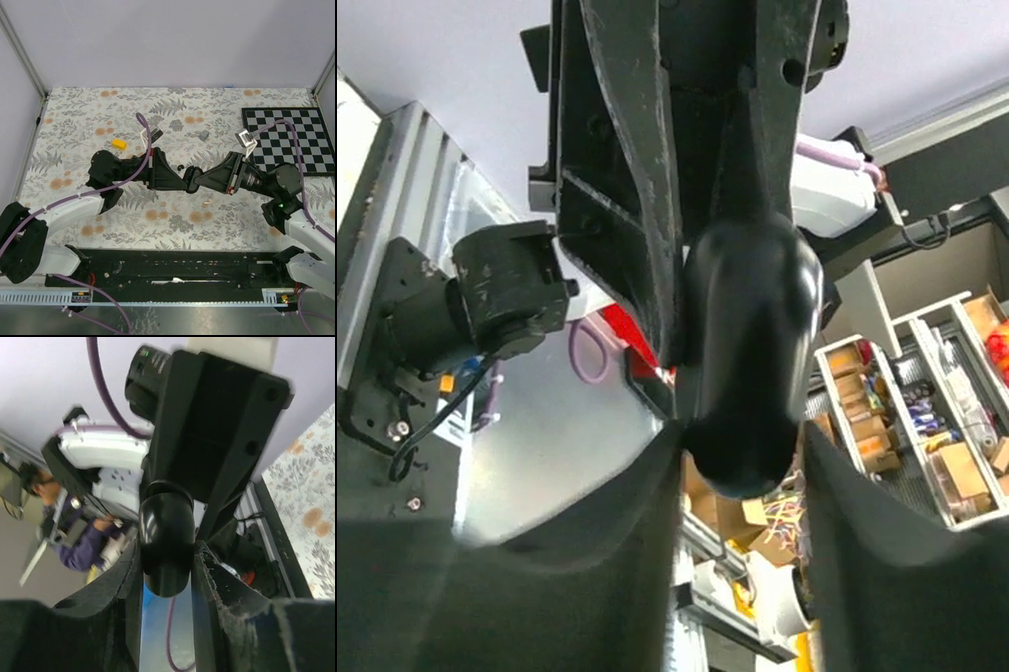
| fingertip distance (the pod at (x=746, y=343)) | 0.032 m |
